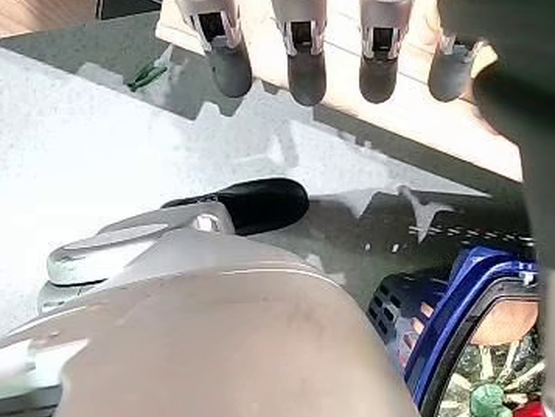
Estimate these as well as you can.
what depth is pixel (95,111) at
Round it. Around 63 centimeters.
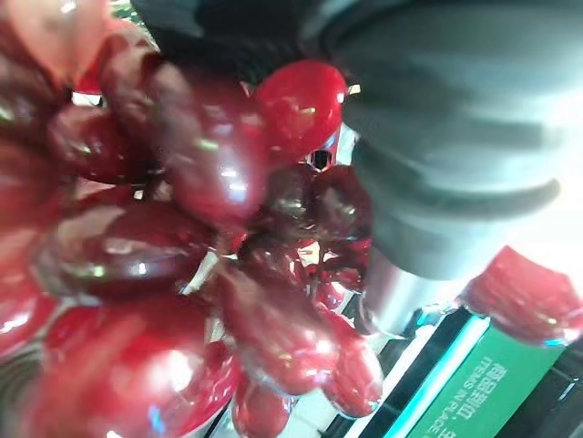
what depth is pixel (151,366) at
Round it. Around 6 centimeters.
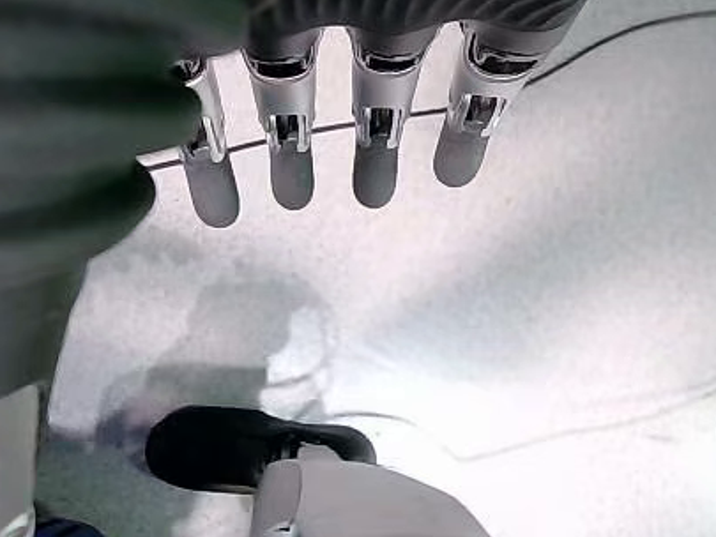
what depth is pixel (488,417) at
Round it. Around 50 centimeters.
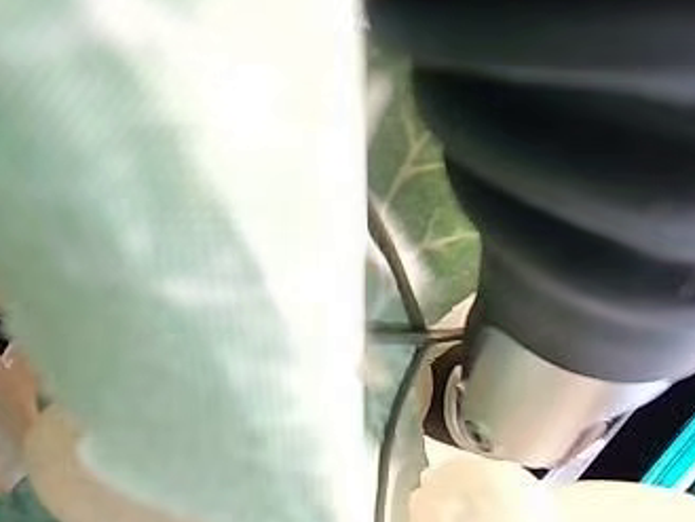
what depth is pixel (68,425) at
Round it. Around 7 centimeters.
